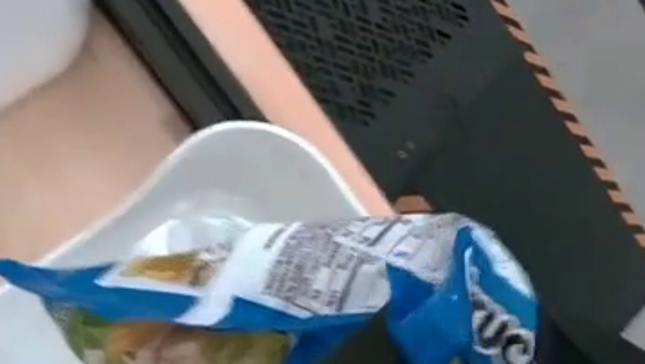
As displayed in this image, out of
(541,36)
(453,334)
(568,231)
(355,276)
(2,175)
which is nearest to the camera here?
(453,334)

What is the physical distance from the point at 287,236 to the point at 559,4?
1.456 metres

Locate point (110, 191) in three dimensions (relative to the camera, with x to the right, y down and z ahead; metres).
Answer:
(-0.071, 0.004, 0.214)

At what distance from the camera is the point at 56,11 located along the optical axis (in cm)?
17.3

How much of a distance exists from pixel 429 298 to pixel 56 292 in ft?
0.266

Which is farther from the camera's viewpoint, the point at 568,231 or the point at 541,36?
the point at 541,36

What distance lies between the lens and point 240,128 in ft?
0.539

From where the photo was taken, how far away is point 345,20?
55.7 cm

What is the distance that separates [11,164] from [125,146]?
34mm

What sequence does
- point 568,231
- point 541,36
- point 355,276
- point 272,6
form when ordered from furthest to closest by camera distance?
1. point 541,36
2. point 568,231
3. point 272,6
4. point 355,276

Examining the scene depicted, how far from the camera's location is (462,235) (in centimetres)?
9.7

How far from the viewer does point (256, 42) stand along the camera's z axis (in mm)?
229

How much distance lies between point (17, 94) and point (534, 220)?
1.093 meters

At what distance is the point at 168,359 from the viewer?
0.387 ft

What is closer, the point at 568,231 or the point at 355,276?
the point at 355,276

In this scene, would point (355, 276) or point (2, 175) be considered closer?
point (355, 276)

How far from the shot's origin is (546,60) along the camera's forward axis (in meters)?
1.331

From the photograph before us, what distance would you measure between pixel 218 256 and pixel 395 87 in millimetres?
458

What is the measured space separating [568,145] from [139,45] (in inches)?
45.72

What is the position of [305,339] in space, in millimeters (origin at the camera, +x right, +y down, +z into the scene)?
(-3, 28, 101)

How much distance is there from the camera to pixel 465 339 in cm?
8.2

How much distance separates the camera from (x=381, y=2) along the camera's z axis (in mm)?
572

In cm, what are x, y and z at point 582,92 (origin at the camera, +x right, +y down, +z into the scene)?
(63.8, -22.1, 134.8)
